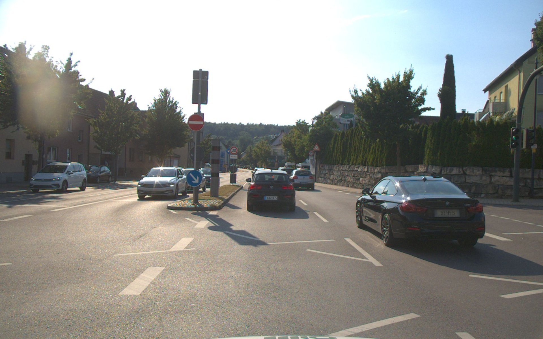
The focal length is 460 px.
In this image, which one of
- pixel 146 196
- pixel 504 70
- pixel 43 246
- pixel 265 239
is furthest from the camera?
pixel 504 70

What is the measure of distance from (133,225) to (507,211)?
12910 mm

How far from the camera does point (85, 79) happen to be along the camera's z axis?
3133cm

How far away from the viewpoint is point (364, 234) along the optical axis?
10713 millimetres

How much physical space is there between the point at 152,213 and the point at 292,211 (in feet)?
15.8

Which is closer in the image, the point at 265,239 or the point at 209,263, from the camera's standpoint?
the point at 209,263

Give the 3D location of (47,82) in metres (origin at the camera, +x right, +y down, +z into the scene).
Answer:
(-14.93, -5.26, 29.85)

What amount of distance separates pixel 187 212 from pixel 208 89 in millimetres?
4683

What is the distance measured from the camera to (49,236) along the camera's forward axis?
10112mm

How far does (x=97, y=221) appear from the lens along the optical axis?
12.6m

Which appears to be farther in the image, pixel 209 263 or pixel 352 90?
pixel 352 90

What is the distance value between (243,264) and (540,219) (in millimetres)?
10791

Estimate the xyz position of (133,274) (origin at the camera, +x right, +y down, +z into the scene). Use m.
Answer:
(-2.02, 1.45, 6.46)

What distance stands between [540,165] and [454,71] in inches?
1165

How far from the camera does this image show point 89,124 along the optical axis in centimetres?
4626

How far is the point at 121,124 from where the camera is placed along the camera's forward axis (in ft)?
148

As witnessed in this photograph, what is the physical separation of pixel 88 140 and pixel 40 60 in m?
17.3

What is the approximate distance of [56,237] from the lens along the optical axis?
9.93 meters

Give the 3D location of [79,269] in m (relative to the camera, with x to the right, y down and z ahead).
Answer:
(-2.94, 1.46, 6.82)

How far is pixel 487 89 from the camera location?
2031 inches

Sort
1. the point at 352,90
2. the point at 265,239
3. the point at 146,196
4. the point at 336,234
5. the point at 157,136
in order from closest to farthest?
the point at 265,239
the point at 336,234
the point at 146,196
the point at 352,90
the point at 157,136

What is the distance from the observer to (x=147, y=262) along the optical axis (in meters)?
7.32

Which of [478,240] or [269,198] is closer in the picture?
[478,240]
